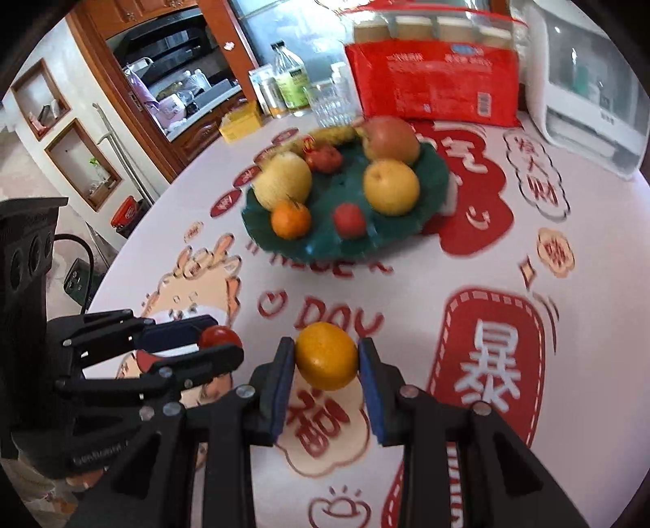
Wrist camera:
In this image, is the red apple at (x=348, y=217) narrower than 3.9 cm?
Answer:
Yep
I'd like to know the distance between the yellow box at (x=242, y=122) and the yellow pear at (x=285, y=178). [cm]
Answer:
40.5 cm
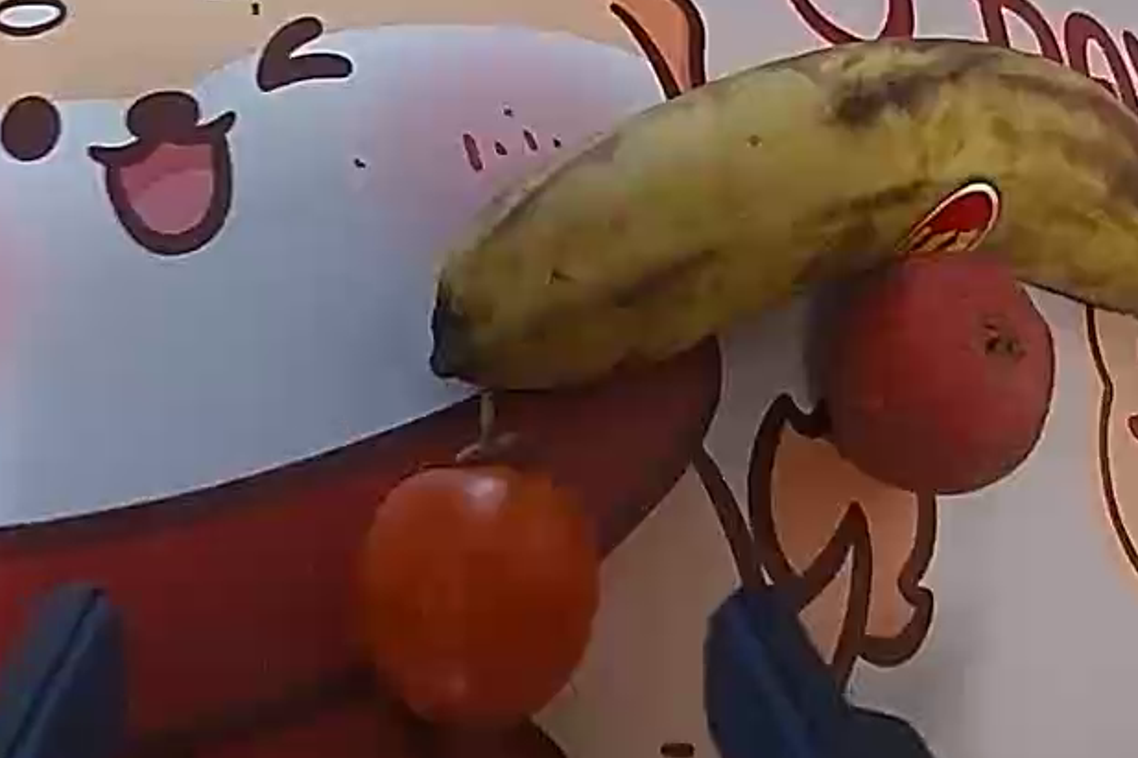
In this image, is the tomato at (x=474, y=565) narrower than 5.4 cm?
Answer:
Yep
